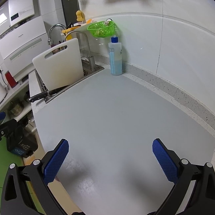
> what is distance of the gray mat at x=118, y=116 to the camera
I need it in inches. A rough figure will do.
14
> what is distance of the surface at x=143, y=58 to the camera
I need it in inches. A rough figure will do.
16
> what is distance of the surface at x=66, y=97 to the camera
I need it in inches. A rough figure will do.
18
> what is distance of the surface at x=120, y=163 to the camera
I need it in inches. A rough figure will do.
10
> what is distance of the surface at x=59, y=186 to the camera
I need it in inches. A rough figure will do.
32
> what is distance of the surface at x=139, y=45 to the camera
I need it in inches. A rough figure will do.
15
